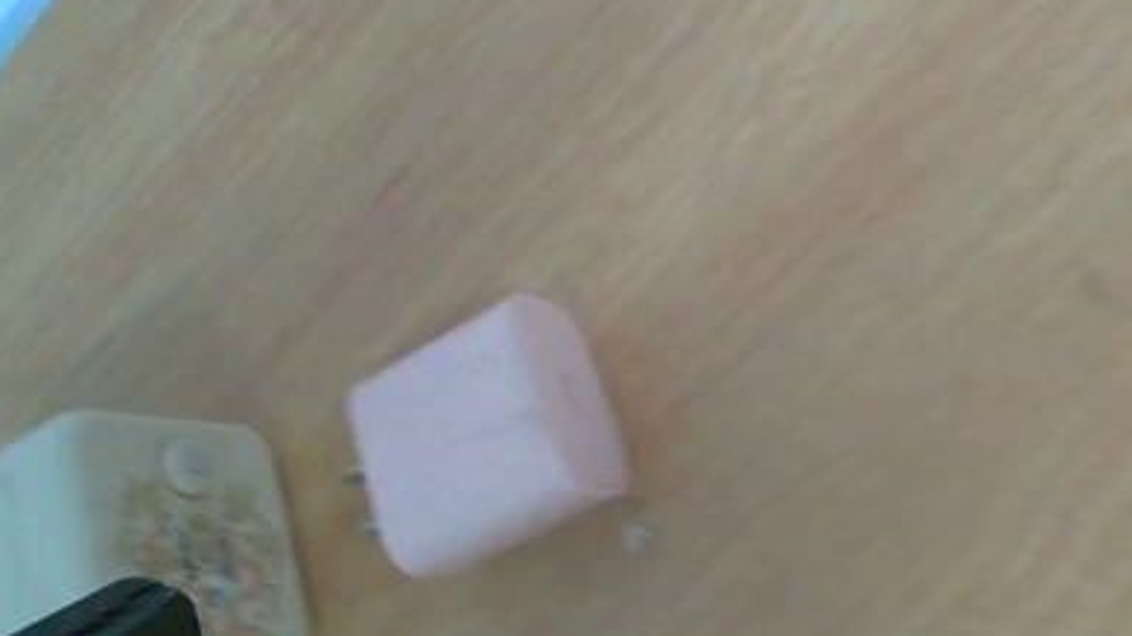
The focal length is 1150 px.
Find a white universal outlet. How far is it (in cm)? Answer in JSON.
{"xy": [100, 497], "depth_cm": 21.6}
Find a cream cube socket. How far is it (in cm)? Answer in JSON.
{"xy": [488, 439], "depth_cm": 21.2}
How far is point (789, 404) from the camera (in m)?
0.22
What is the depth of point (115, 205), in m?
0.31
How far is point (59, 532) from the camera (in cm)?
21.0
